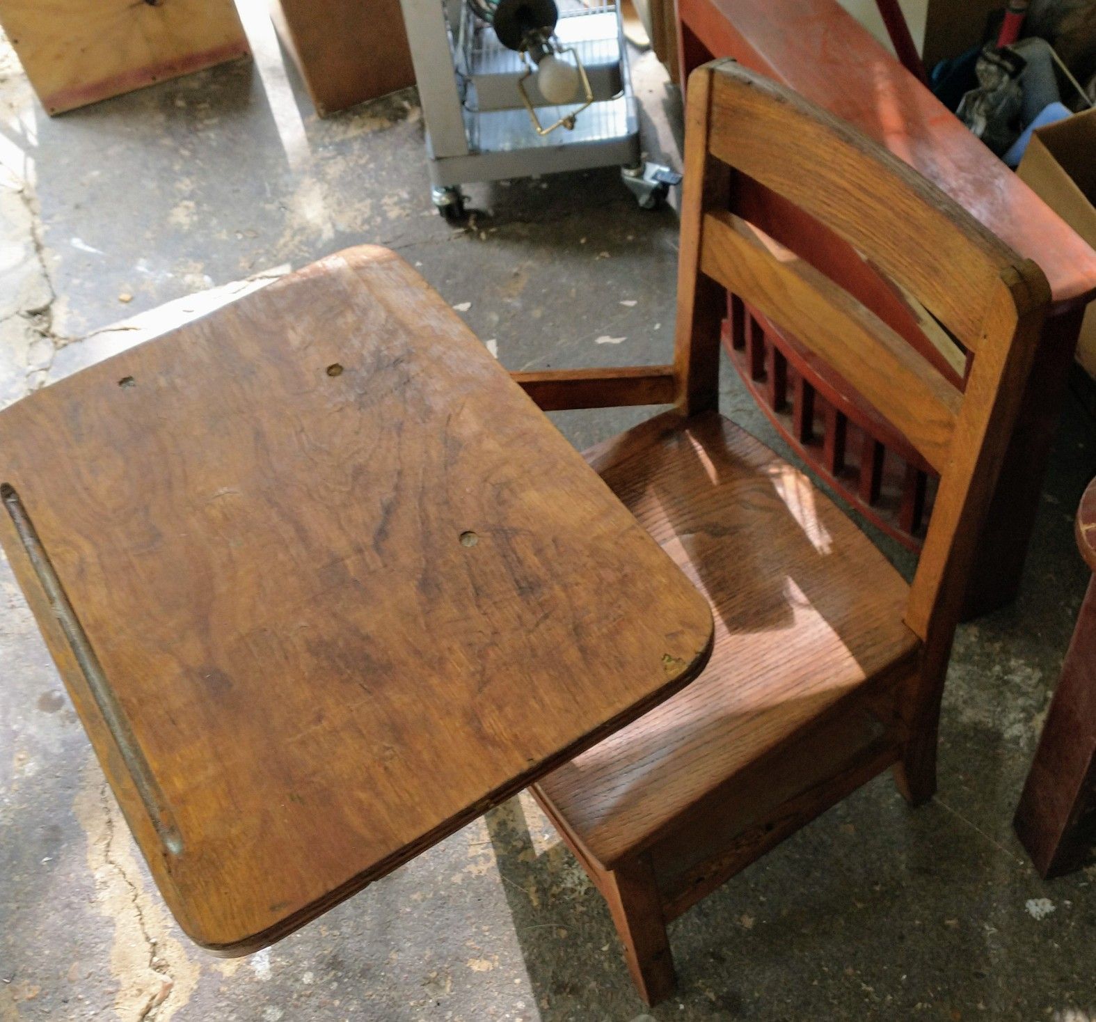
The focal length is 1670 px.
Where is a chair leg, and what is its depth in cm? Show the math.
Position in the image: (641, 928)
Edges: (623, 863), (660, 1000)
Apparent size = sqrt((660 - 623)**2 + (1000 - 863)**2) = 142 px
True size ~ 13.8 cm
Depth = focal length * true size / apparent size = 1670 * 13.8 / 142 = 162.3 cm
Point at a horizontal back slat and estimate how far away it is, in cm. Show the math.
Position in the image: (861, 196)
Edges: (712, 87), (991, 293)
Apparent size = sqrt((991 - 712)**2 + (293 - 87)**2) = 347 px
True size ~ 28.7 cm
Depth = focal length * true size / apparent size = 1670 * 28.7 / 347 = 138.1 cm
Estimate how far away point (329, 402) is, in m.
1.490
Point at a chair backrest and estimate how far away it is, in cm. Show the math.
Position in the image: (840, 320)
Edges: (705, 66), (990, 496)
Apparent size = sqrt((990 - 705)**2 + (496 - 66)**2) = 516 px
True size ~ 44.1 cm
Depth = focal length * true size / apparent size = 1670 * 44.1 / 516 = 142.7 cm
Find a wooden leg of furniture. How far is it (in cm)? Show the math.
Position in the image: (1023, 470)
Edges: (983, 613), (1071, 310)
Apparent size = sqrt((1071 - 983)**2 + (613 - 310)**2) = 316 px
True size ~ 33.8 cm
Depth = focal length * true size / apparent size = 1670 * 33.8 / 316 = 178.6 cm
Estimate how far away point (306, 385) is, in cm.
150.7
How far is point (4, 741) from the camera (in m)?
2.098
